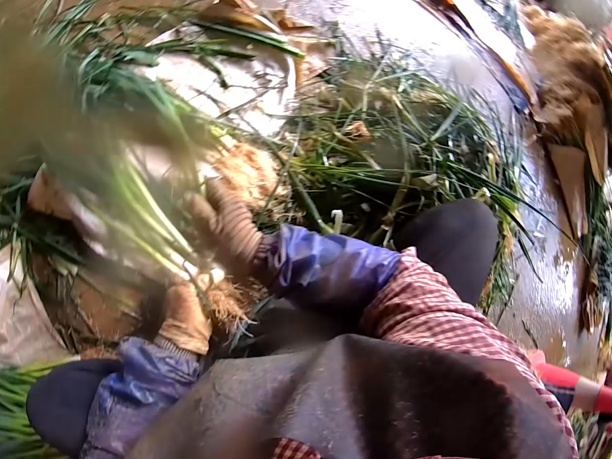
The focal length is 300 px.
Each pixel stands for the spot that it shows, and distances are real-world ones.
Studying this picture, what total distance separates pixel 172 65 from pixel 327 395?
85.7 centimetres

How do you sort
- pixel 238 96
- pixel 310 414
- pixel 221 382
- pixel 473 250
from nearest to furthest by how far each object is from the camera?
pixel 310 414, pixel 221 382, pixel 473 250, pixel 238 96

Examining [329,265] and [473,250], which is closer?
[329,265]

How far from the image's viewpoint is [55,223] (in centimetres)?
56.4

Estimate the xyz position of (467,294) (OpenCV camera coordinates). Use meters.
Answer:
(0.280, 0.108, 0.447)

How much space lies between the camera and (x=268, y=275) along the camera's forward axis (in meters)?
0.378

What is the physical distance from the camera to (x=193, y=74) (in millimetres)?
708

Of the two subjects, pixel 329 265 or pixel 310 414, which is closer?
pixel 310 414

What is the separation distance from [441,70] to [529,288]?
977 millimetres

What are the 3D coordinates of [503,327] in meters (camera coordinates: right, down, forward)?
(0.794, 0.371, 0.935)

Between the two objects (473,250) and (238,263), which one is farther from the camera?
(473,250)

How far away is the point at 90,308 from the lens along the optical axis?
57.2 cm

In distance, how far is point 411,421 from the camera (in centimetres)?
15.1

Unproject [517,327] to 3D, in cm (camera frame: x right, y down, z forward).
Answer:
(91.3, 39.7, 96.8)

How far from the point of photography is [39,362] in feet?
1.589

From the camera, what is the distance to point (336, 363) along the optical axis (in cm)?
23.5

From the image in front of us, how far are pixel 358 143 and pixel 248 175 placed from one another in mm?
300

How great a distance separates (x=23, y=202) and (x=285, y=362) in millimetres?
779

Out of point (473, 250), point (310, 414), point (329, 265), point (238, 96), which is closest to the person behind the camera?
point (310, 414)

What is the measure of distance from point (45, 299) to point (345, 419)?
77.5 centimetres

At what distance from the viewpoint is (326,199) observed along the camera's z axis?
733 mm

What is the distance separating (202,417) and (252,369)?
7.4cm

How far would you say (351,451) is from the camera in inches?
5.89
